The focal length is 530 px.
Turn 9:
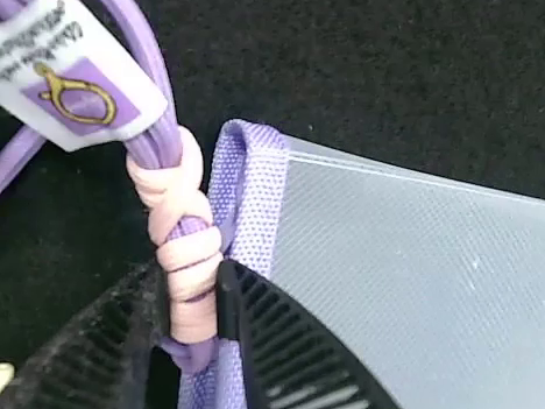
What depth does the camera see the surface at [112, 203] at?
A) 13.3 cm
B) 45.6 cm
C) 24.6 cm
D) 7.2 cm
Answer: A) 13.3 cm
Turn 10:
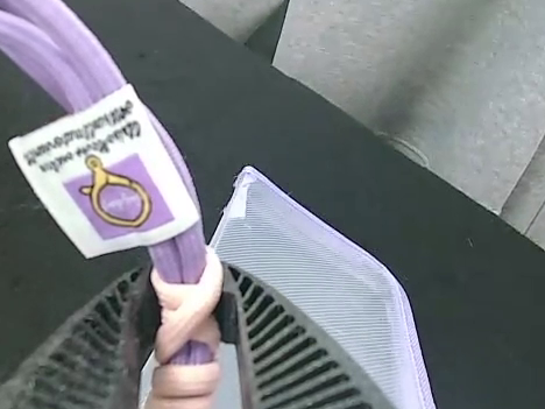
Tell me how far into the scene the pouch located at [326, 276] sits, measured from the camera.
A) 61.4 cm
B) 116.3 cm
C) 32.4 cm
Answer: C) 32.4 cm
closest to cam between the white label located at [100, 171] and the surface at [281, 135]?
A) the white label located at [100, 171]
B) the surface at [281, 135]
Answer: A) the white label located at [100, 171]
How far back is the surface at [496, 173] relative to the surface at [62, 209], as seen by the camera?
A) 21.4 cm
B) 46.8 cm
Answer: B) 46.8 cm
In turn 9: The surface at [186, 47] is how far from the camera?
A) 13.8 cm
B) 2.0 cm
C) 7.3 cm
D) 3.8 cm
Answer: A) 13.8 cm
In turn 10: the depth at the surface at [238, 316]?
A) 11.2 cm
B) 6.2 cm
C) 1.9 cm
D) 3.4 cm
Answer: A) 11.2 cm
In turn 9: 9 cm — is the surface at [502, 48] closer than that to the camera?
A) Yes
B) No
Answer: B) No
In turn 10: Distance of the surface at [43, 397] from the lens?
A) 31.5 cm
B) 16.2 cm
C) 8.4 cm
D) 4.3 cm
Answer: C) 8.4 cm
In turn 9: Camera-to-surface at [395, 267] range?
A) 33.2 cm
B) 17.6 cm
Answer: B) 17.6 cm
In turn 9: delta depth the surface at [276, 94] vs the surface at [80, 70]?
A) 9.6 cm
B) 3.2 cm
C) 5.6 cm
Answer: C) 5.6 cm
